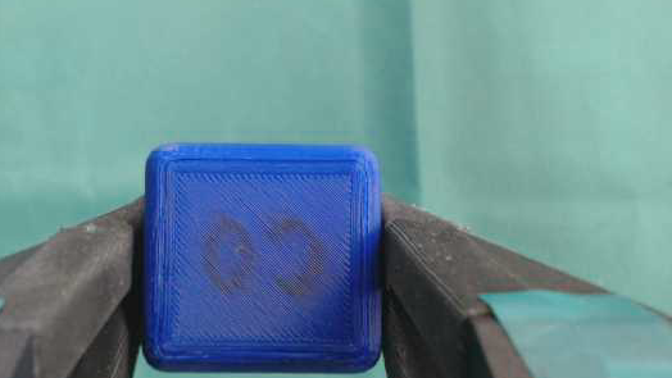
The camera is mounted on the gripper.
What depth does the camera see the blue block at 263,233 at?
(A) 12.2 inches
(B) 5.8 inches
B
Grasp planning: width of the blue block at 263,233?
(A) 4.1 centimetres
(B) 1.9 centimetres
A
